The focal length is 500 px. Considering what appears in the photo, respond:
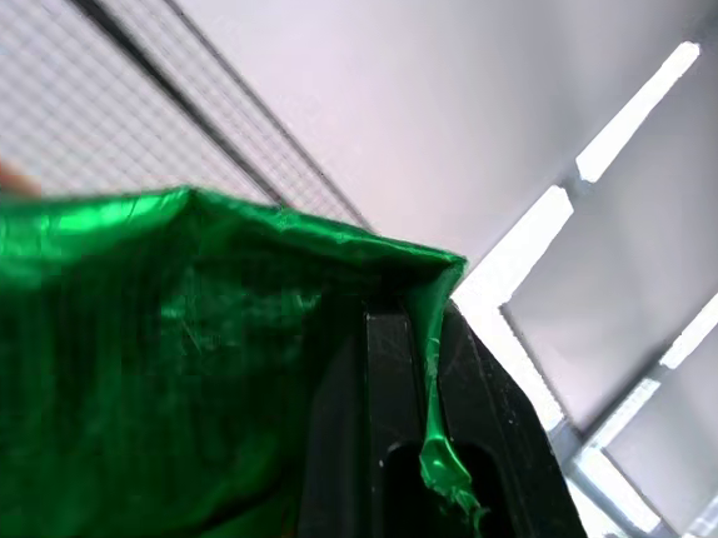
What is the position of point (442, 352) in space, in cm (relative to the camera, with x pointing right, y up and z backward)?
(1.2, -1.2, -7.3)

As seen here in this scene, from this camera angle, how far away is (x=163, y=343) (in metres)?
0.09

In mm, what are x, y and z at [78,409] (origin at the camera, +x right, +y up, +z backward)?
(-50, -25, -88)

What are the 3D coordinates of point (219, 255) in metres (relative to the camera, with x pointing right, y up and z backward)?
(-0.025, 0.002, -0.090)

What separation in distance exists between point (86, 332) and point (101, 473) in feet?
0.09

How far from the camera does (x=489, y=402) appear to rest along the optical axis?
0.226 ft

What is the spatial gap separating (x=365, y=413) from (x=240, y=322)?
0.04 metres

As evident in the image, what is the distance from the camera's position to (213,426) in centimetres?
9.7

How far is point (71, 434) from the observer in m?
0.09

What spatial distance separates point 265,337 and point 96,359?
0.099 feet

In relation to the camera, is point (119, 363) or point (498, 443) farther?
point (119, 363)

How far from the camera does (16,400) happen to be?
0.272ft

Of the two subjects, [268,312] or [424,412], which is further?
[268,312]

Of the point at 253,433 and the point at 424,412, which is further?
the point at 253,433

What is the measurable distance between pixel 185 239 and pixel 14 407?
4.0 cm

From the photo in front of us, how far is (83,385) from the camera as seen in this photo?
0.287ft

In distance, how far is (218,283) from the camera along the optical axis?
0.09 m

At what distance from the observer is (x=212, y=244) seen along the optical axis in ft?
0.29

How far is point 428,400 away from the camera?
6.7cm
